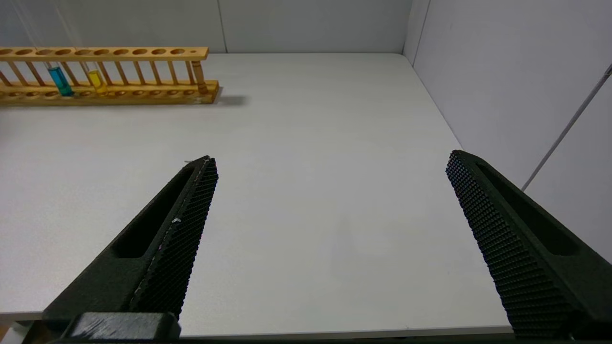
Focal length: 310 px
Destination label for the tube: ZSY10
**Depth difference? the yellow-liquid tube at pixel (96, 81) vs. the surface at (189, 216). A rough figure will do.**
approximately 0.46 m

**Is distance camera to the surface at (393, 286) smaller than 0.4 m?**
yes

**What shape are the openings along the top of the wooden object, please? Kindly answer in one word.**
Round

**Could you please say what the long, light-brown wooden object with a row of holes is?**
A test tube rack

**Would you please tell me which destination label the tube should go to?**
ZSY10

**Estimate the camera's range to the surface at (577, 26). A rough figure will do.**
approximately 0.31 m

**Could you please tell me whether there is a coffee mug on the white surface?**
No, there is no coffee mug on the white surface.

